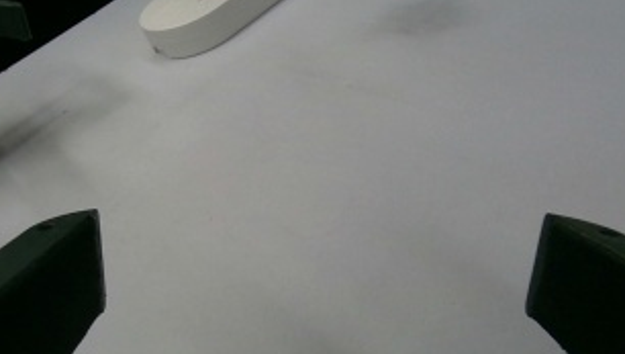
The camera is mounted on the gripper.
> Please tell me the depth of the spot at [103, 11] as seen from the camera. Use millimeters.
542 mm.
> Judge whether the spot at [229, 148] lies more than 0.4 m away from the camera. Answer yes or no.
No.
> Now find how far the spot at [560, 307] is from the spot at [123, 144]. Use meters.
0.306 m.
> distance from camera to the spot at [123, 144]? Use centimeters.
32.4 cm.
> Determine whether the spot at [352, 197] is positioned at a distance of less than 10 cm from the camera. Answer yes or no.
No.
